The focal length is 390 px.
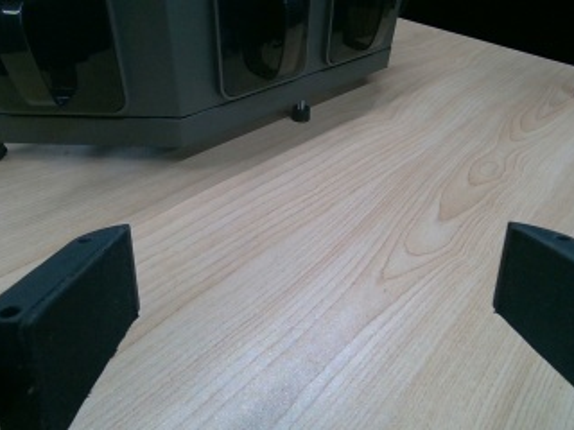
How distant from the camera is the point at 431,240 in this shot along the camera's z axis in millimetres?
212

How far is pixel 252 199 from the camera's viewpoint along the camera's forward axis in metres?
0.232

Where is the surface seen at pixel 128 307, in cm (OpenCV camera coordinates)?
(-3.7, 2.2, 9.0)

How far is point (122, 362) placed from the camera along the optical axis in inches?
5.68

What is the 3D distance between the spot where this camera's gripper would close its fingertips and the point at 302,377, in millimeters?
62

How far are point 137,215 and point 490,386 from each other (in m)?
0.184

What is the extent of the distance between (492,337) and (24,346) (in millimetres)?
168

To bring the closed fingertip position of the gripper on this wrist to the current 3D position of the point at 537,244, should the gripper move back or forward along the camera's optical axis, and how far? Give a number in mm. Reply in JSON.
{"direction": "back", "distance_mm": 31}

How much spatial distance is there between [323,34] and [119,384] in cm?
27.0

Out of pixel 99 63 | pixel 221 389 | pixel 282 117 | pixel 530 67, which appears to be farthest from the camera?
pixel 530 67

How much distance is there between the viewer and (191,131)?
0.243m

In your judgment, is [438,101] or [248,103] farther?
[438,101]

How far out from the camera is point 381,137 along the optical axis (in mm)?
306

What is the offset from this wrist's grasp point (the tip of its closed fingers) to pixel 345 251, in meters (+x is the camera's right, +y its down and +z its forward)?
(0.024, 0.011, 0.088)

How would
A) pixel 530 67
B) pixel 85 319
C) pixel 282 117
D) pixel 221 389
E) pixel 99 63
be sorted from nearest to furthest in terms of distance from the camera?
pixel 85 319, pixel 221 389, pixel 99 63, pixel 282 117, pixel 530 67

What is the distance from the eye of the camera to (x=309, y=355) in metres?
0.153

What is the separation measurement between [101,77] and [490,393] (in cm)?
24.2

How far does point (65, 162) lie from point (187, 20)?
0.123m

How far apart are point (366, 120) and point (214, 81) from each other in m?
0.142

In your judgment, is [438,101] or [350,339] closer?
[350,339]

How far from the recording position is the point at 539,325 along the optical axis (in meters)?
0.083

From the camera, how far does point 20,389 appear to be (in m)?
0.061

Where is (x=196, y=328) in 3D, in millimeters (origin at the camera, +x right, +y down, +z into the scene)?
(-37, 47, 159)

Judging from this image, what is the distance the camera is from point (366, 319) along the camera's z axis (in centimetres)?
16.8

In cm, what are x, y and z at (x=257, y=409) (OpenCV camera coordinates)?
(-1.0, 6.8, 13.5)

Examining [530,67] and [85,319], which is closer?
[85,319]

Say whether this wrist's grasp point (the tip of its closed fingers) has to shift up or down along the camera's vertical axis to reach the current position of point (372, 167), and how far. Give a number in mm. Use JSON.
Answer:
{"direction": "up", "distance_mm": 40}
